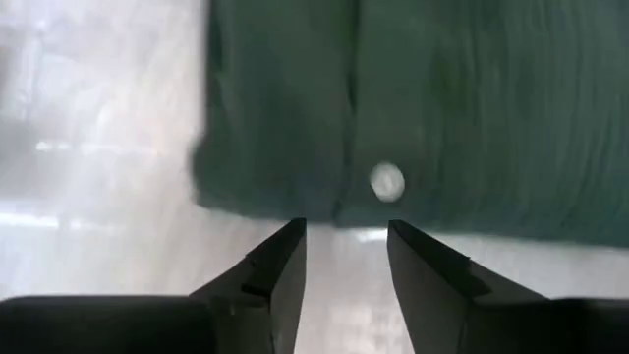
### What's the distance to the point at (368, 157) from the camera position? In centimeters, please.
15.3 cm

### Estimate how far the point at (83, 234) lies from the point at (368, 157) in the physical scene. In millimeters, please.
140 mm

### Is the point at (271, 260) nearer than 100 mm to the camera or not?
yes

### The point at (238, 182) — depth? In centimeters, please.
16.0 cm

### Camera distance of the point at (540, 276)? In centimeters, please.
17.4 cm

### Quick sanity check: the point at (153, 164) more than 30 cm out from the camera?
no

